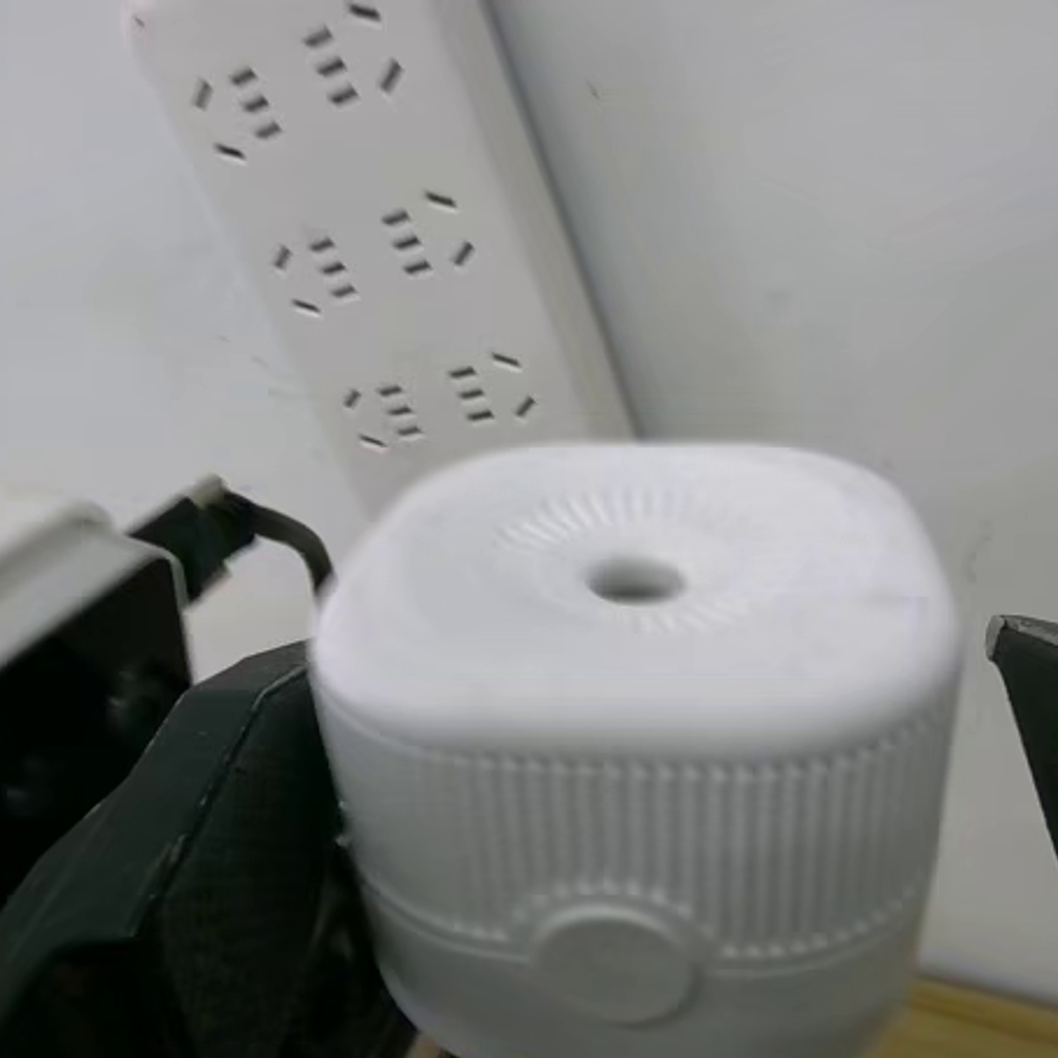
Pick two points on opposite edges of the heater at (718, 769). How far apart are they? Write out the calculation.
Real span ≈ 5.3 cm
Opposite edges: (324, 738), (945, 787)
Span in the image = √((945 − 324)² + (787 − 738)²) = 623 px
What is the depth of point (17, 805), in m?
0.103
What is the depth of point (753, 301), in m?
0.227
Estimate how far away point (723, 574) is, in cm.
8.3
